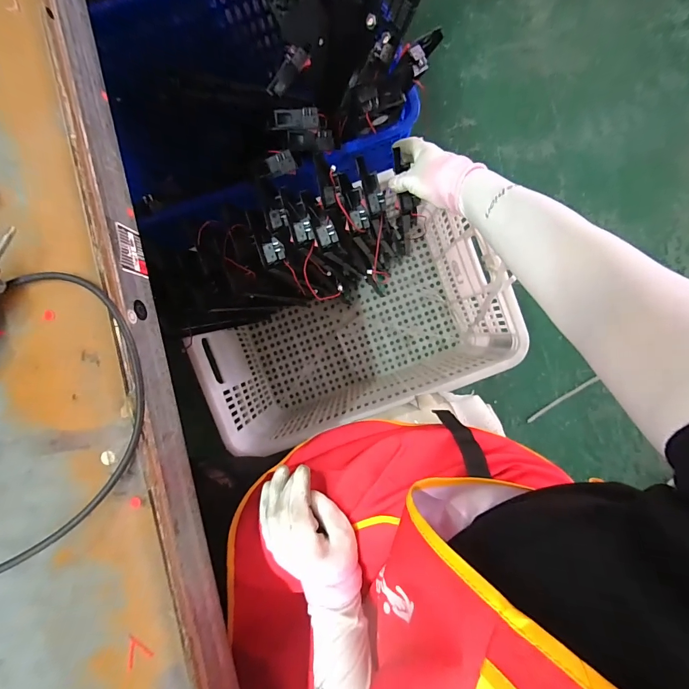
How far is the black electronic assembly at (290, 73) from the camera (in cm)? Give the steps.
Edges: (302, 47), (278, 97)
Real size ≈ 9.0 cm
Apparent size = √((302 - 278)² + (97 - 47)²) = 55 px
Focal length ≈ 360 px
Depth = focal length × real size / apparent size = 360 × 9.0 / 55 = 58.9 cm
